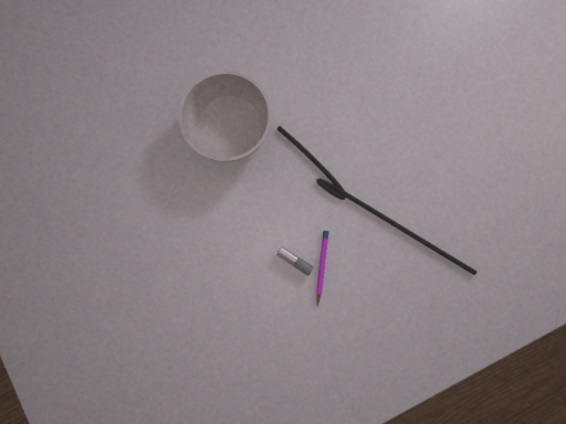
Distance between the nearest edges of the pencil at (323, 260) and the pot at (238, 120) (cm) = 13.7
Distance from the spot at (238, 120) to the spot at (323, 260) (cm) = 21.9
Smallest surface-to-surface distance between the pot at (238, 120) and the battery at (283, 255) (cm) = 12.4
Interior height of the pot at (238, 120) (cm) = 4.4
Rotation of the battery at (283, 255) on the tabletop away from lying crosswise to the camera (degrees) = 33
